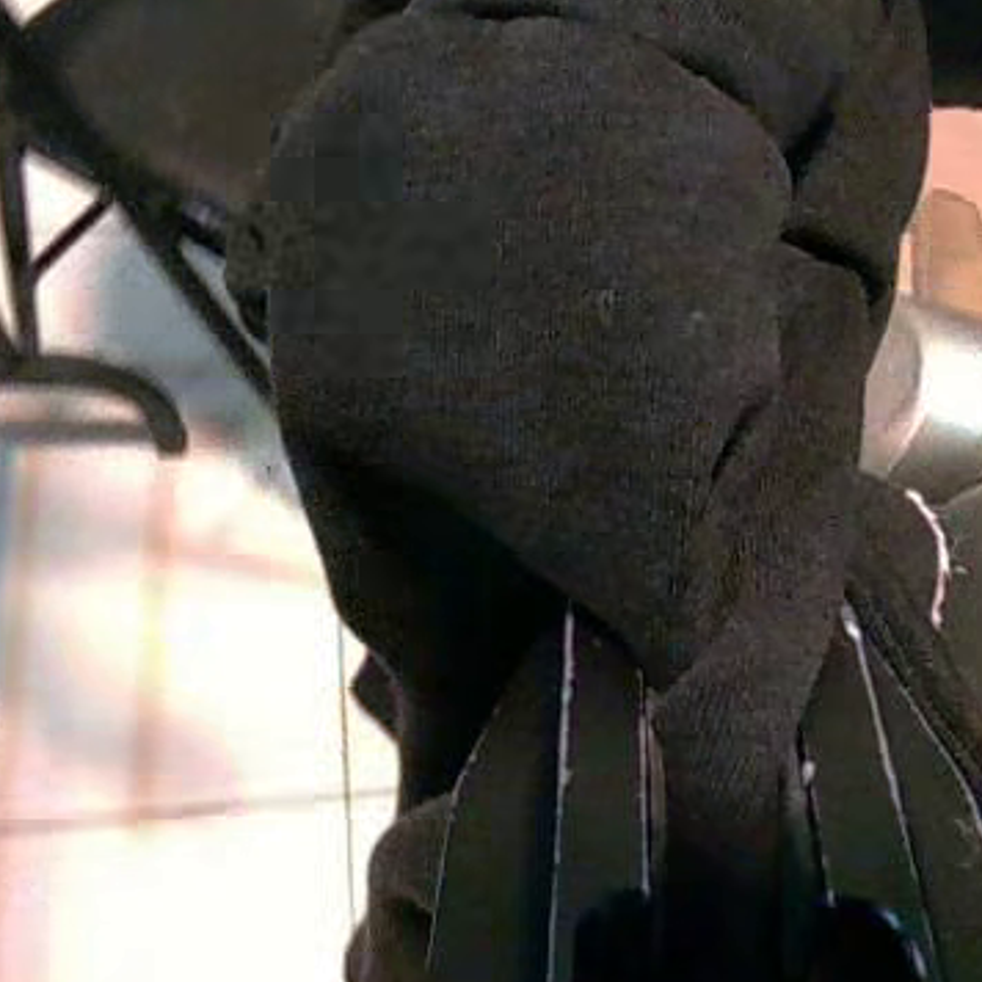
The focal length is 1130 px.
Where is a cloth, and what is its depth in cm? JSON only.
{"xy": [569, 241], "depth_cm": 8.7}
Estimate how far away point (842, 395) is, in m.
0.108
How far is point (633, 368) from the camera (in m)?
0.083
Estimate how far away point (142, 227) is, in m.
0.684
